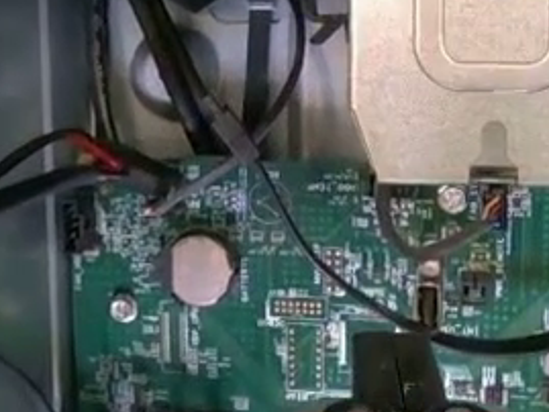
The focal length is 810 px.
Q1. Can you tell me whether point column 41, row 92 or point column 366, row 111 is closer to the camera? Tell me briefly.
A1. Closer: point column 366, row 111

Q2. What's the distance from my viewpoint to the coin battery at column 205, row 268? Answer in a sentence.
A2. It's roughly 23.1 cm from the lens.

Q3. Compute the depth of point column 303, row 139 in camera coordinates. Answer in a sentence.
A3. It's about 23.9 cm away.

